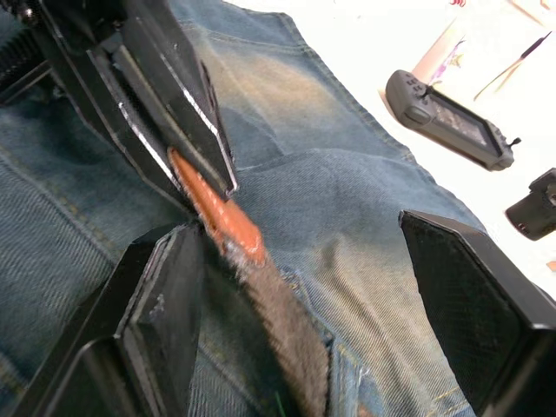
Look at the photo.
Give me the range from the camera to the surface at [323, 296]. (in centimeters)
About 17.8 cm.
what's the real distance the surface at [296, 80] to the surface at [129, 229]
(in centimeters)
About 27.8 cm.
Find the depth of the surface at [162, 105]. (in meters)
About 0.097 m.
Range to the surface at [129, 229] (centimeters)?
About 13.1 cm.
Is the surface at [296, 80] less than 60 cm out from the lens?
Yes.
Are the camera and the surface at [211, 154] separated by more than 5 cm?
Yes.
